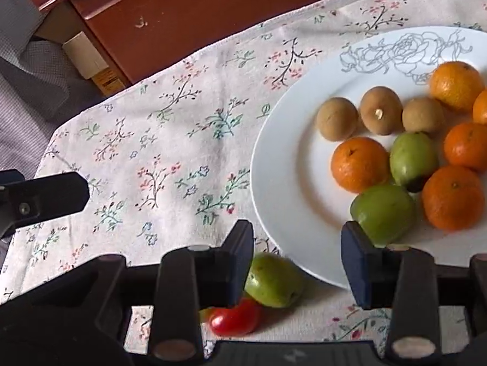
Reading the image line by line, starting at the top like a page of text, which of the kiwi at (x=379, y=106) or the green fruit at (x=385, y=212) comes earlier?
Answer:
The kiwi
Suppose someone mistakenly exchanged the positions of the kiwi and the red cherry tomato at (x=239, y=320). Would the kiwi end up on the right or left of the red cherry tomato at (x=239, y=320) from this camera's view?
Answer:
Left
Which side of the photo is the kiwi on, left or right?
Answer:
Right
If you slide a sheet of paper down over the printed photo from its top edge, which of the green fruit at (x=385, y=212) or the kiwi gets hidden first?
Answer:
The kiwi
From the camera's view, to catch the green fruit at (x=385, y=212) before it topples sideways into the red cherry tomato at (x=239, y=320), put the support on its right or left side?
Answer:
Left
